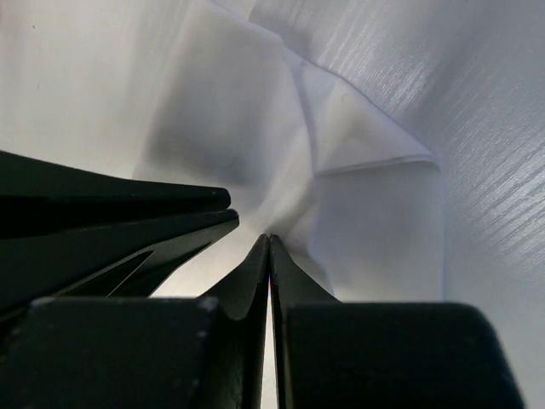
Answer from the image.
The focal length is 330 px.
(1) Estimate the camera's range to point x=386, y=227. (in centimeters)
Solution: Approx. 12.4 cm
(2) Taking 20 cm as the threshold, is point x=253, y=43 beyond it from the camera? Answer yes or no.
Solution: No
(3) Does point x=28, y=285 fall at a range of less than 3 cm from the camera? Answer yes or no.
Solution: No
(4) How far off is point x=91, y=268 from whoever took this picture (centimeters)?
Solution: Approx. 7.5 cm
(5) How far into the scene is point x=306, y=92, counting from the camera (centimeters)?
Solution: Approx. 12.0 cm
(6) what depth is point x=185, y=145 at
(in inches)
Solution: Approx. 5.9 in
